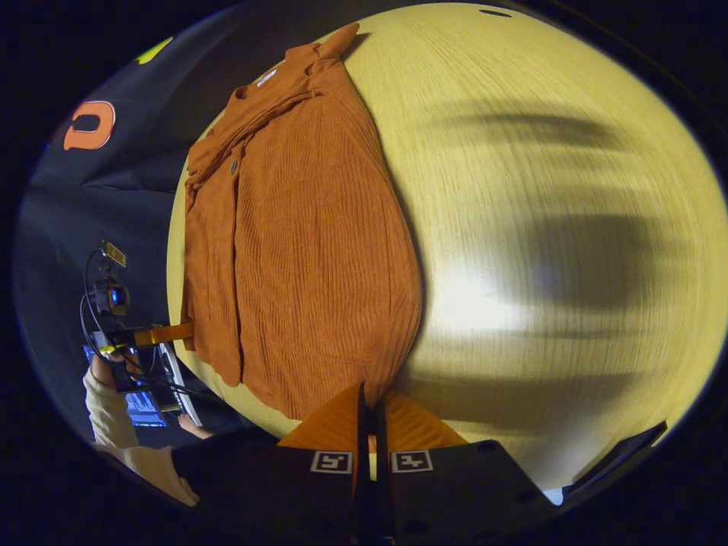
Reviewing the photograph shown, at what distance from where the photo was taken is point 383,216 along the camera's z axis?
0.141 meters

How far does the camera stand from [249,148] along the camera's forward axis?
24.7cm

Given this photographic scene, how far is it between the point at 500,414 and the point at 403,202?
0.507ft

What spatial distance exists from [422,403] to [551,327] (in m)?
0.091

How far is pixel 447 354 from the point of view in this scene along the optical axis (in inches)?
4.82

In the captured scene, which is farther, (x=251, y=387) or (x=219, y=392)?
(x=219, y=392)

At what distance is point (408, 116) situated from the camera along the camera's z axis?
13.8cm

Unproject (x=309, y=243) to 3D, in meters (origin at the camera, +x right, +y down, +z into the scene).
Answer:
(-0.040, -0.024, 0.174)

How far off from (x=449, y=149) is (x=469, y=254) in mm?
74

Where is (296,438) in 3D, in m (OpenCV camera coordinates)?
(-0.029, 0.078, 0.077)

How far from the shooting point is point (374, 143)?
0.484ft

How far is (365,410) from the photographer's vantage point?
0.354 ft

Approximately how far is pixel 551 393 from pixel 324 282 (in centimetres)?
16.1

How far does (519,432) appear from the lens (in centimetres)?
9.0

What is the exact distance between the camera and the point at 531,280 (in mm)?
99

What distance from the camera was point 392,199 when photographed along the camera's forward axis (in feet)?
0.452

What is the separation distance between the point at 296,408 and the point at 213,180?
0.377 metres

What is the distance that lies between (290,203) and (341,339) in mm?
129

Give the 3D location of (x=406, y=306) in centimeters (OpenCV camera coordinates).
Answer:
(2.3, 2.1, 12.9)

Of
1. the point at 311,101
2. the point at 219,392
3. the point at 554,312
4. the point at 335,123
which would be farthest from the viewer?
the point at 219,392

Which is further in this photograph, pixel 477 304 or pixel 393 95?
pixel 393 95

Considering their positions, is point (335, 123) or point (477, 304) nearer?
point (477, 304)

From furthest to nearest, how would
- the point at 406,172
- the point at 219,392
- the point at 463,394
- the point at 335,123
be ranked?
the point at 219,392 > the point at 335,123 > the point at 406,172 > the point at 463,394
